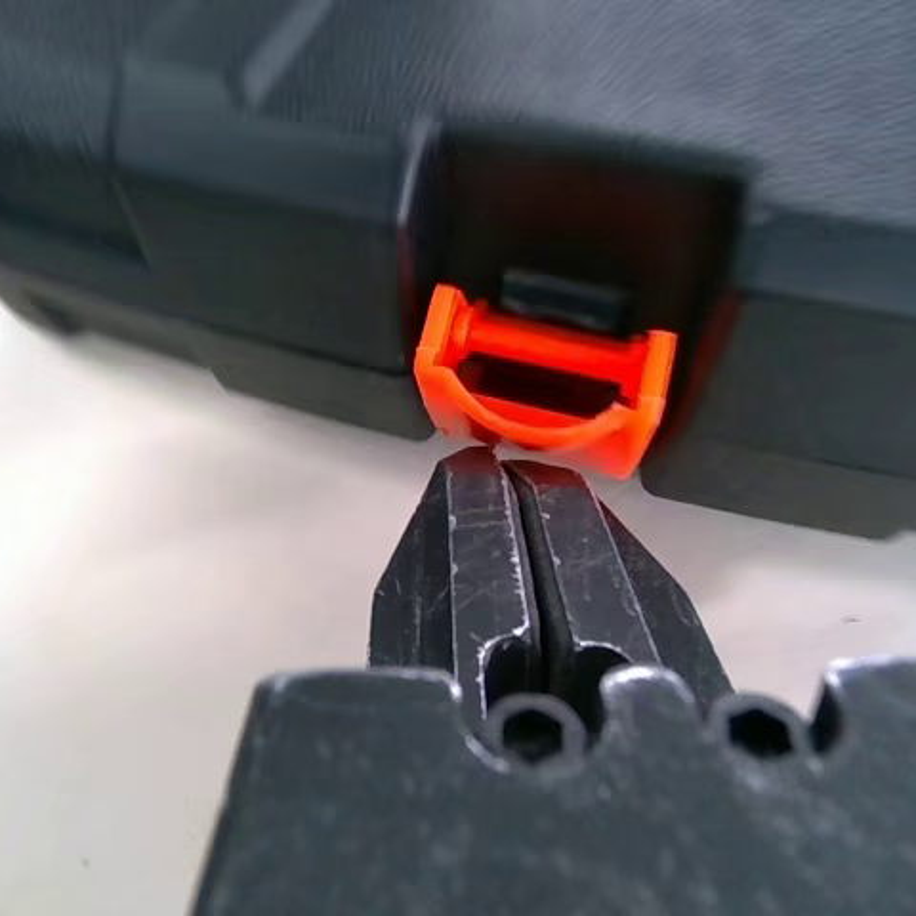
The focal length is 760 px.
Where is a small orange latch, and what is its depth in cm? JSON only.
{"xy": [607, 439], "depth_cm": 8.5}
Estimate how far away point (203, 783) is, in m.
0.11
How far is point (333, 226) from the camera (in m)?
0.08
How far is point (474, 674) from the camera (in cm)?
5.9
